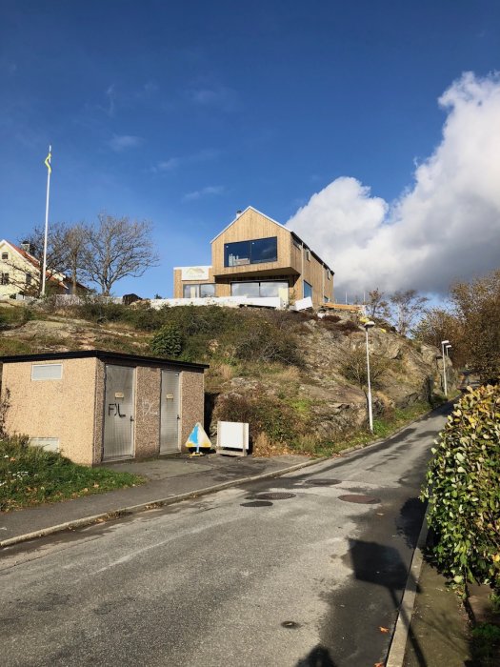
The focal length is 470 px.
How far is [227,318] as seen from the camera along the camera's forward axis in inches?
1478

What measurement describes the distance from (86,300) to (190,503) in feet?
105

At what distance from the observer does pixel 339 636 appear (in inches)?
167

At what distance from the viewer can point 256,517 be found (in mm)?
8492

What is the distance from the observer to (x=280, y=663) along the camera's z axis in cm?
374

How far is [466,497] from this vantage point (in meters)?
4.48

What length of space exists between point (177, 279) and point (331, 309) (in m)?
16.8

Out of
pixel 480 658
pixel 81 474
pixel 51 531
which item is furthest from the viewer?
pixel 81 474

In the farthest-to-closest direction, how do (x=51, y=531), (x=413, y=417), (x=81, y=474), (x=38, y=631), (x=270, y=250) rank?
(x=270, y=250) > (x=413, y=417) > (x=81, y=474) > (x=51, y=531) > (x=38, y=631)

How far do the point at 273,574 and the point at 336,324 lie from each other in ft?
123

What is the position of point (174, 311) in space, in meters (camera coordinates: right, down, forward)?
(-6.37, -1.89, 39.44)

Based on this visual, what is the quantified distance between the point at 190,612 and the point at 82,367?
950 centimetres

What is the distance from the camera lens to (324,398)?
2348 cm

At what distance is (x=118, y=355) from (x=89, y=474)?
3.60m

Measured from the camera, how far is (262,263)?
4625 centimetres

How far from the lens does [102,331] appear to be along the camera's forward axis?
3103cm

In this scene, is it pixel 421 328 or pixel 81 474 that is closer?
pixel 81 474

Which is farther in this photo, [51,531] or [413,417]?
[413,417]

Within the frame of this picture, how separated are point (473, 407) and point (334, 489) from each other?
716cm

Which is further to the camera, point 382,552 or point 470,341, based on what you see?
point 470,341

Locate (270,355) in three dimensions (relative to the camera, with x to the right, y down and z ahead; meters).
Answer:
(1.34, 1.50, 31.22)

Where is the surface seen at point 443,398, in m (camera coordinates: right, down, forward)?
(19.68, 6.64, 47.44)

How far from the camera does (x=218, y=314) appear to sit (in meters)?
38.0
